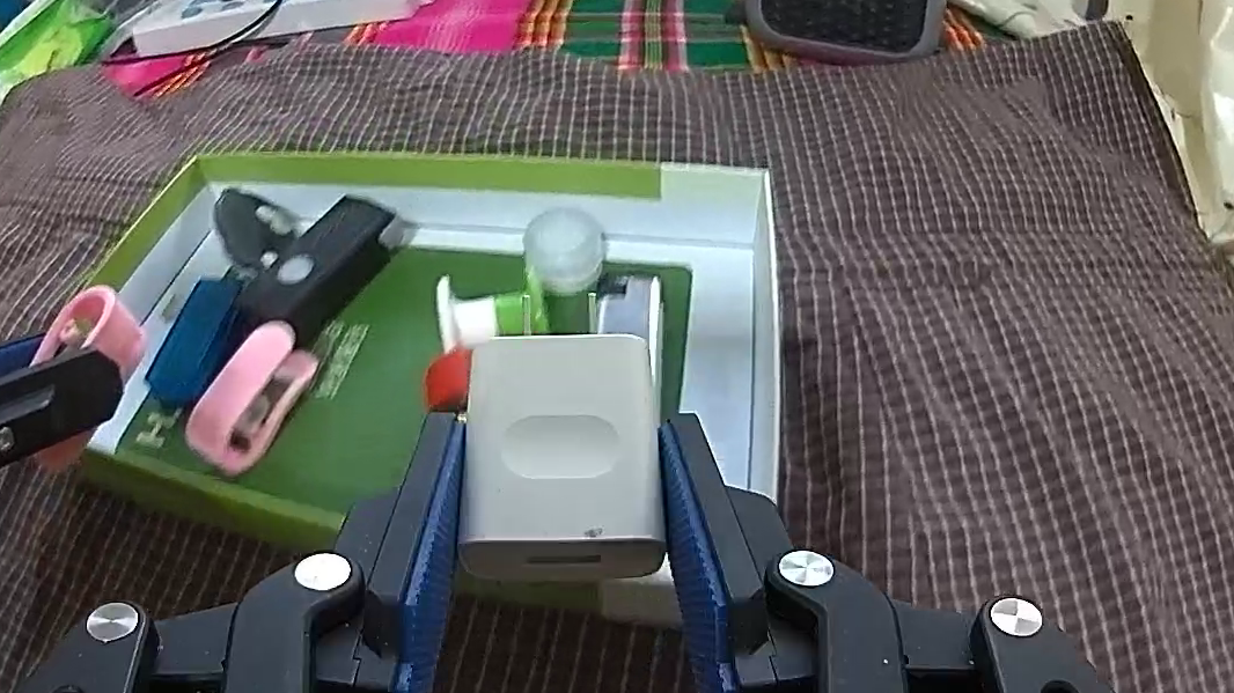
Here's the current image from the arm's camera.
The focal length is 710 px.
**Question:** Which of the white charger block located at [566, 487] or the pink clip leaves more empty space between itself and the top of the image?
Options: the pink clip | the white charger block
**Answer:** the white charger block

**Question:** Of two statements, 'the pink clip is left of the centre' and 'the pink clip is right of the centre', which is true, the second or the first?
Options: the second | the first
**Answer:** the first

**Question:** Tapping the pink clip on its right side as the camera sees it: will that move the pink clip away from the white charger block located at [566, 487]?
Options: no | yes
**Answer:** yes

